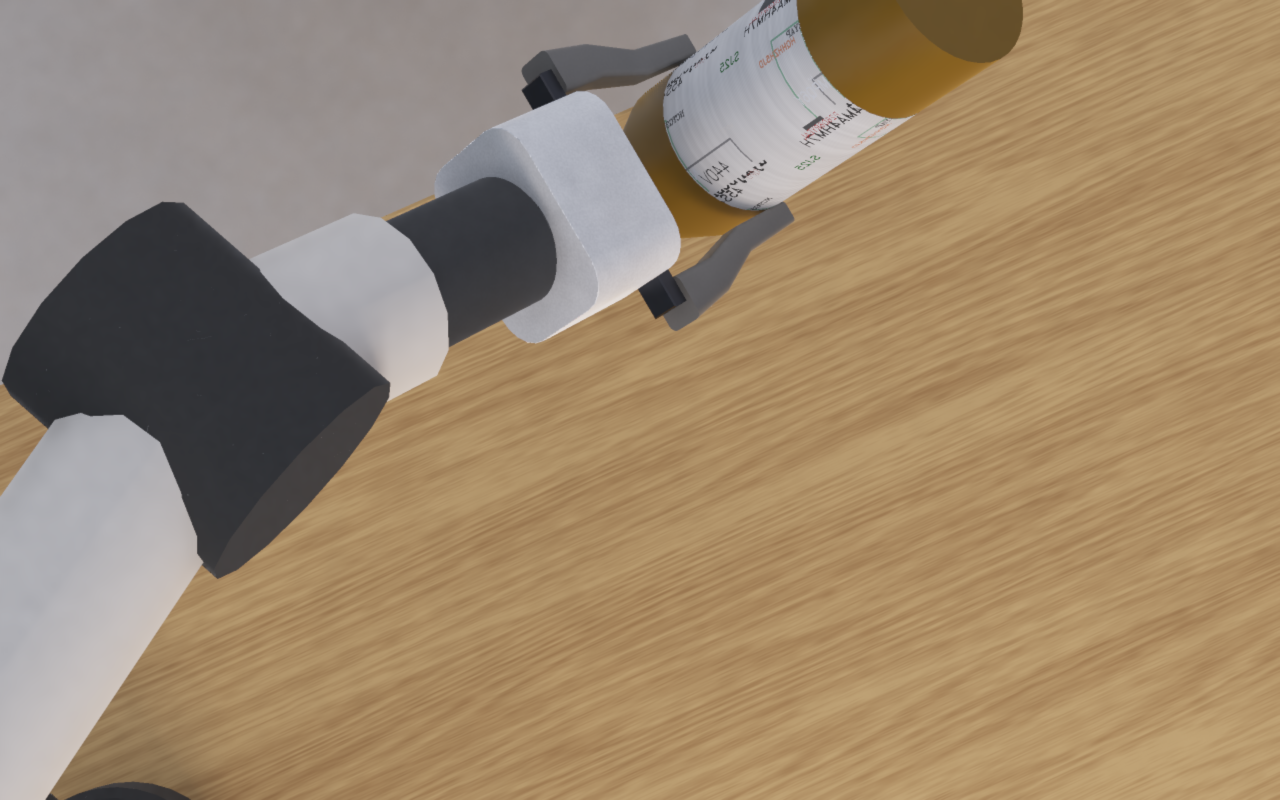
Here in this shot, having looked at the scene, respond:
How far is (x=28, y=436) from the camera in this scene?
2.979 feet

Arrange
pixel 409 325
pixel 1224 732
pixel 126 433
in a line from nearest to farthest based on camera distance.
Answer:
pixel 126 433 → pixel 409 325 → pixel 1224 732

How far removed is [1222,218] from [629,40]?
74.0 centimetres

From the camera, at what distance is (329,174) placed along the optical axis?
1.571 meters

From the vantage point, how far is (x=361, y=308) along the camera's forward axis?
58.6 centimetres

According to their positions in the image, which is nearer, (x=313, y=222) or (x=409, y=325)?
(x=409, y=325)

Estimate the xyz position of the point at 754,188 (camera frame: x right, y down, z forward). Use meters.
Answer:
(0.039, -0.072, 0.709)

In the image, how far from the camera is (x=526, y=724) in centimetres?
89.6

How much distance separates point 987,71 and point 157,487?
0.501 m

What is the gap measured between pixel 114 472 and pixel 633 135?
0.844 feet

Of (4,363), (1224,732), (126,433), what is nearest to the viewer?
(126,433)

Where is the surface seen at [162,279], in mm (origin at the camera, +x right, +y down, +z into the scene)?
(-127, -32, 552)

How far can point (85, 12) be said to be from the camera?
1583 mm

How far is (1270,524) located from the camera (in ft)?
2.968

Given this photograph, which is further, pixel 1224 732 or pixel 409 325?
pixel 1224 732

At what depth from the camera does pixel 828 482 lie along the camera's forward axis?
906 mm

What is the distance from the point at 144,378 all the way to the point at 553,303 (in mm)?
157

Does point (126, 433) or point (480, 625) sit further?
point (480, 625)

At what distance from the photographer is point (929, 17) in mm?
632

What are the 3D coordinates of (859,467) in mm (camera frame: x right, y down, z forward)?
(96, 30, 907)

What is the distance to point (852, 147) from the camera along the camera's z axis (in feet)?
2.252

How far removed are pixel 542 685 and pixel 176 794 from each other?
162 mm

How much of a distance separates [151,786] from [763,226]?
0.373m
